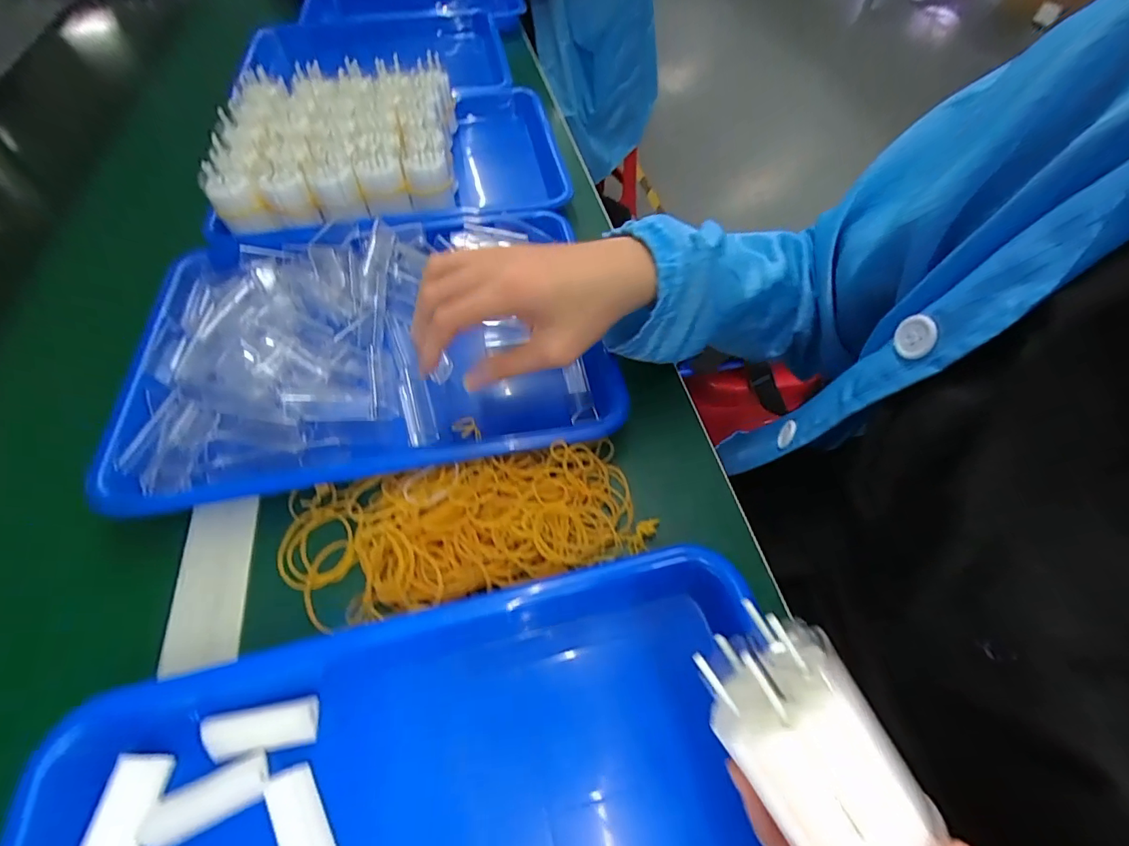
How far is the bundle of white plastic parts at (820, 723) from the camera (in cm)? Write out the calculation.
Edge pixels: (744, 600), (902, 845)
Physical span: about 8.4 cm
Span in pixels = sqrt((902 - 744)^2 + (845 - 600)^2) = 292 px
Focal length: about 490 px
Distance from the camera = focal length * physical span / span in pixels = 490 * 8.4 / 292 = 14.1 cm
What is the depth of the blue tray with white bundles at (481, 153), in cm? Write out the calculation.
Edge pixels: (205, 193), (562, 163)
Physical span: about 37.4 cm
Span in pixels = sqrt((562 - 205)^2 + (193 - 163)^2) = 358 px
Distance from the camera = focal length * physical span / span in pixels = 490 * 37.4 / 358 = 51.2 cm
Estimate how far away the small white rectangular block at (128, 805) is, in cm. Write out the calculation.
Edge pixels: (81, 845), (173, 757)
Physical span: about 5.5 cm
Span in pixels = sqrt((173 - 81)^2 + (845 - 757)^2) = 127 px
Distance from the camera = focal length * physical span / span in pixels = 490 * 5.5 / 127 = 21.2 cm
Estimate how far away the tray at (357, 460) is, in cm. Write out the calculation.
Edge pixels: (85, 477), (625, 385)
Physical span: about 41.8 cm
Span in pixels = sqrt((625 - 85)^2 + (477 - 385)^2) = 548 px
Distance from the camera = focal length * physical span / span in pixels = 490 * 41.8 / 548 = 37.4 cm
